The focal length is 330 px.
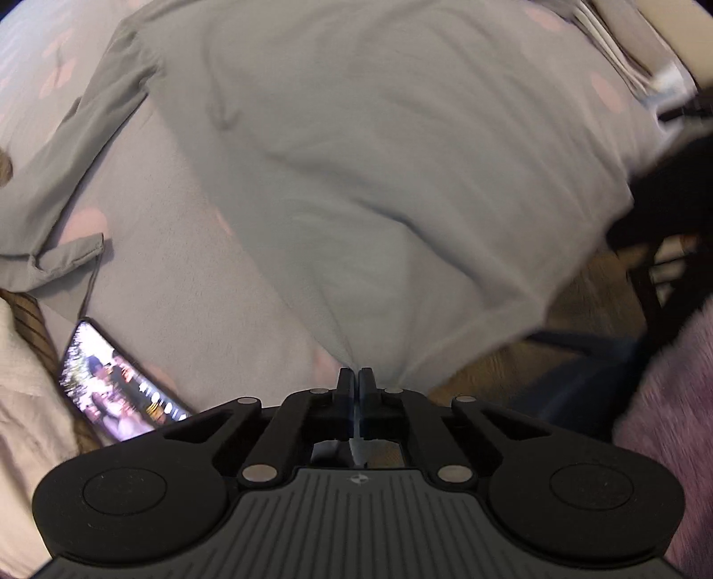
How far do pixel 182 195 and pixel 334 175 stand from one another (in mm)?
118

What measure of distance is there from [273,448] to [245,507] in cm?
2.0

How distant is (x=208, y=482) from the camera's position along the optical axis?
0.054 metres

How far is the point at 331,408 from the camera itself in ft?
0.335

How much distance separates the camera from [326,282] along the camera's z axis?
22.5 centimetres

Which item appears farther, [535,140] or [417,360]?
[535,140]

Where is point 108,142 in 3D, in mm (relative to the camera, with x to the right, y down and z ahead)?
(-236, -145, 218)

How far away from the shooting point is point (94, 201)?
212 mm

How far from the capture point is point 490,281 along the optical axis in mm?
235

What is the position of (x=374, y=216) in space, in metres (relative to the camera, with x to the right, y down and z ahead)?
(0.010, -0.058, 0.233)

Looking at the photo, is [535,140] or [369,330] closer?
[369,330]

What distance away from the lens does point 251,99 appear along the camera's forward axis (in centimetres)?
23.5

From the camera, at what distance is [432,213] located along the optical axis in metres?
0.235

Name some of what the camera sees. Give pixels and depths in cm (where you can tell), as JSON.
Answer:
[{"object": "phone", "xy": [116, 383], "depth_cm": 19.6}, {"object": "white textured cloth", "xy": [22, 356]}, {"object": "grey long-sleeved shirt", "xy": [379, 156], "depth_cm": 23.6}]

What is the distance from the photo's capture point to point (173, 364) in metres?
0.206

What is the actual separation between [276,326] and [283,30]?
29.1 centimetres

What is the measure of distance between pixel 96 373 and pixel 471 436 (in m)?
0.263
